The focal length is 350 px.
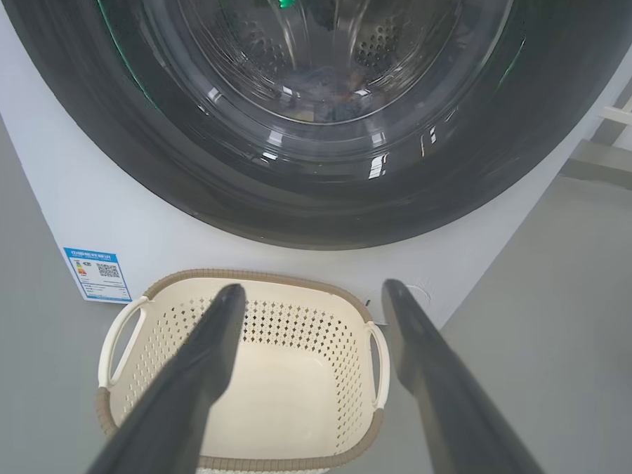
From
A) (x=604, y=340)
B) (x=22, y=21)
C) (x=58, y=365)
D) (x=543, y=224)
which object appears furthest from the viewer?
(x=543, y=224)

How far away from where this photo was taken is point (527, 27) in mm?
261

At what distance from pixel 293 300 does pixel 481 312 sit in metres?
0.399

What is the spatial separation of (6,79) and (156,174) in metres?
0.150

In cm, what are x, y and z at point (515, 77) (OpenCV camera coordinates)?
(17.0, -13.6, 28.2)

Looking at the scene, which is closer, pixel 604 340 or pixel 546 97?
pixel 546 97

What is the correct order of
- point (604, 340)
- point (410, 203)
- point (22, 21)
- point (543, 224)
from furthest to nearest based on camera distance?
point (543, 224) > point (604, 340) > point (410, 203) > point (22, 21)

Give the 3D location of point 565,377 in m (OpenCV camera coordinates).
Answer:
(0.434, 0.246, 0.578)

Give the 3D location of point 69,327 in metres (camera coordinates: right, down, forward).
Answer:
(-0.361, 0.134, 0.501)

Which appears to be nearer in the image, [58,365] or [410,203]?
[410,203]

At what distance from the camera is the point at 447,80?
1.057 feet

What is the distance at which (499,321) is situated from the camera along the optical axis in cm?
64.7

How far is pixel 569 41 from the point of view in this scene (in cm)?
25.2

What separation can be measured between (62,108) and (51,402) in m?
0.362

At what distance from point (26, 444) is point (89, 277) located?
0.674ft

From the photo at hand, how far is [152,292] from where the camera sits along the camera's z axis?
41.0 centimetres

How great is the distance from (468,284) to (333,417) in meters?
0.268

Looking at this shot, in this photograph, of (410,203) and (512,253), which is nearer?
(410,203)

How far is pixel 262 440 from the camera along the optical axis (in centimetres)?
43.6

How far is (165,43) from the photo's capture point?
0.969 feet

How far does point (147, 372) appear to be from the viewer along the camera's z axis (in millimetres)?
421

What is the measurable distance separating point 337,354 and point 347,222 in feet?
0.749

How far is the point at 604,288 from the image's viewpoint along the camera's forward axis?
0.780 m
